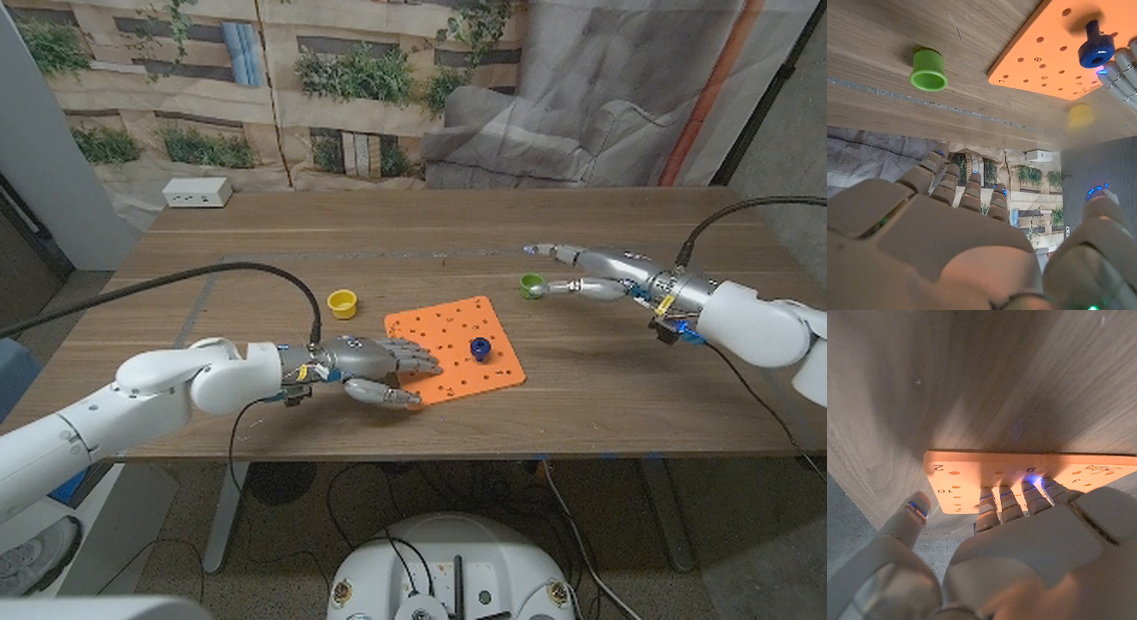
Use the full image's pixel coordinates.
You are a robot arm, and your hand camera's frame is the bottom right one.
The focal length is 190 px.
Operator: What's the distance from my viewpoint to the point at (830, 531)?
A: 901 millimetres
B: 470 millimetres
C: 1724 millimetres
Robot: A
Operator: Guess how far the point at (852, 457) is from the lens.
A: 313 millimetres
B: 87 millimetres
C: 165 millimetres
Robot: C
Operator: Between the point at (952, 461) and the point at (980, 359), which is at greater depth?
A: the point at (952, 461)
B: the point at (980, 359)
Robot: A
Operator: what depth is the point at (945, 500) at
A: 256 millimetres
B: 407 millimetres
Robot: A
